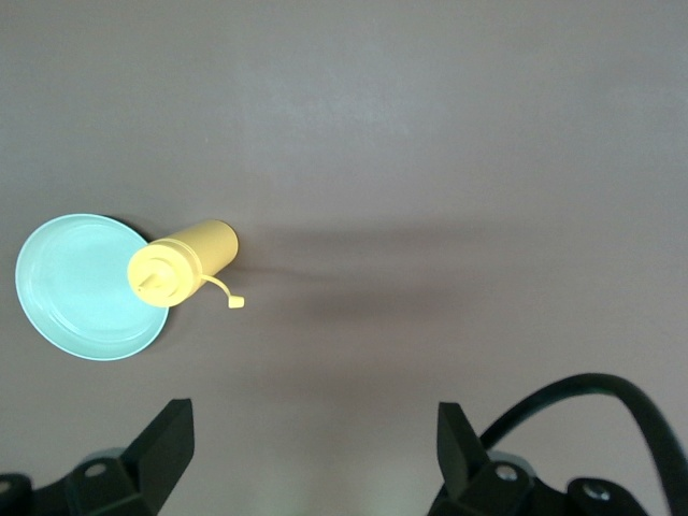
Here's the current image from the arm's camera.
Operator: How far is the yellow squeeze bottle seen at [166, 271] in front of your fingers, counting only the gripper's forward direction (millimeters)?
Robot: About 220 mm along the axis.
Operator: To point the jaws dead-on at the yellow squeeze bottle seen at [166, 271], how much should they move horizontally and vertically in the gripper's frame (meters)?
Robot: Go 0.152 m left and 0.024 m up.
